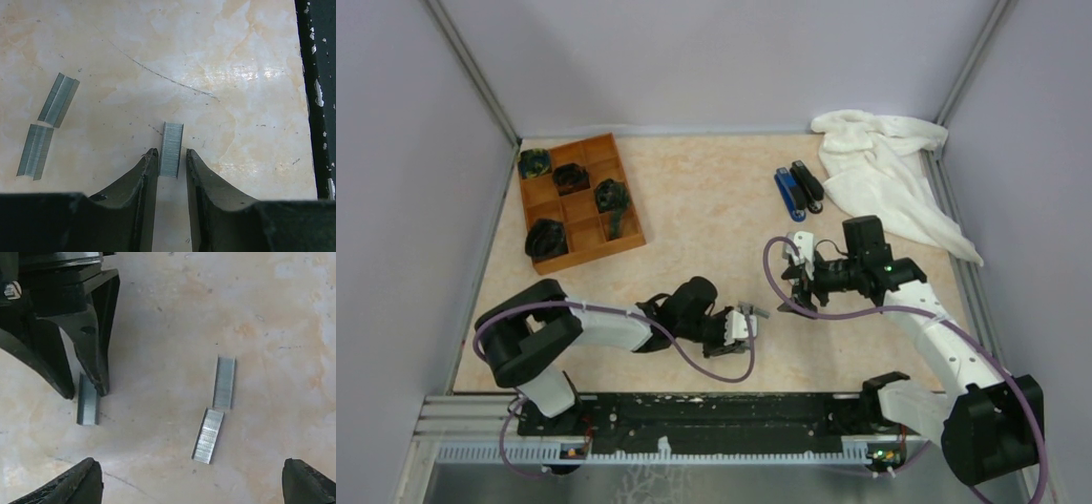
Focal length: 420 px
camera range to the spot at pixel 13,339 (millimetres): 216
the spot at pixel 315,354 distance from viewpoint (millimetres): 290
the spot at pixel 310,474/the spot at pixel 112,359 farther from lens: spot at pixel 112,359
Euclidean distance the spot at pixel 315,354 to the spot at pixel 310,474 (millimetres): 186
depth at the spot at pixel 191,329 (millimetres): 304
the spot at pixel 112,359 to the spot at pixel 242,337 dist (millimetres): 93
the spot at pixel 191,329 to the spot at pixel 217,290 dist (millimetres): 36
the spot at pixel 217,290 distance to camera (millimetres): 310
